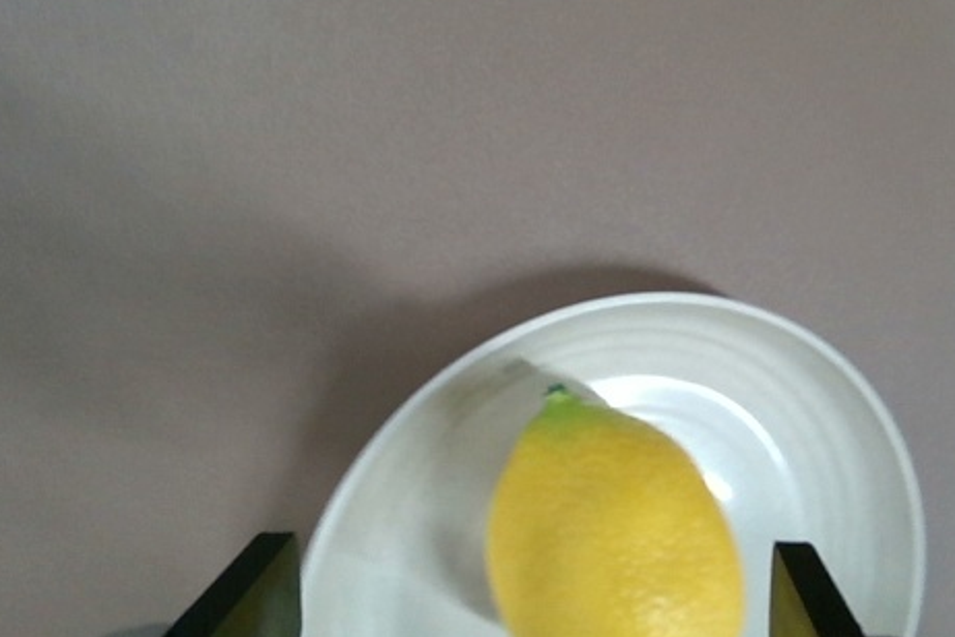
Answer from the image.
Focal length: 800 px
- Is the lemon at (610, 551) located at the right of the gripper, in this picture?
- yes
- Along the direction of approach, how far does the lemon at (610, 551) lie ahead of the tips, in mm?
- 13 millimeters
